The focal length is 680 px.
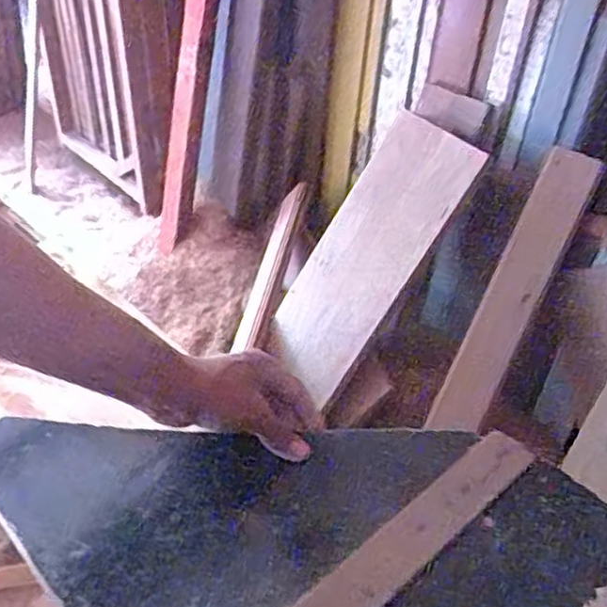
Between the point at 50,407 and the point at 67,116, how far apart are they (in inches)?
69.25

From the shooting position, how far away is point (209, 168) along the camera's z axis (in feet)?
5.202

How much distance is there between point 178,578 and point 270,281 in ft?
3.666

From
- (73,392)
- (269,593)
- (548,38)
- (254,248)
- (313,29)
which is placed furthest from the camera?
(254,248)

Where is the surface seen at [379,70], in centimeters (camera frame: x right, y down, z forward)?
(14.8, -45.4, 133.5)

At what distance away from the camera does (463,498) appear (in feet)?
1.727

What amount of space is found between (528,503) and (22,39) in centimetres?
212.1

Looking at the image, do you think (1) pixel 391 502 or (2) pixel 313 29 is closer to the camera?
(1) pixel 391 502

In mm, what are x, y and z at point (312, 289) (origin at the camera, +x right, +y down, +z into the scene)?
(18, -27, 1299)

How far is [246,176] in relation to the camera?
157.9cm

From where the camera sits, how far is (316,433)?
0.570 m

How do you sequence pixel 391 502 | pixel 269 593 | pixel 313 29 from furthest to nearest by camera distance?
pixel 313 29 → pixel 391 502 → pixel 269 593

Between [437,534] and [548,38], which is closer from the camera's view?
[437,534]

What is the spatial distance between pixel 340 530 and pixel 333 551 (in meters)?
0.019

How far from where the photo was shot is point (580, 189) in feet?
3.666

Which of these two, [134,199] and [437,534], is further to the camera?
[134,199]

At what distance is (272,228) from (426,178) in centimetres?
49.6

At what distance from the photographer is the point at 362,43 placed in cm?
134.7

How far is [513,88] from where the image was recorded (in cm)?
112.5

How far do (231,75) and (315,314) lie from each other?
600 mm

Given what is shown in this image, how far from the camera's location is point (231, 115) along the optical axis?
1.552 meters

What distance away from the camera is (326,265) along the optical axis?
1.277 meters

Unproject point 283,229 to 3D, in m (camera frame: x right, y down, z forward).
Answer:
(-0.045, -0.169, 1.559)
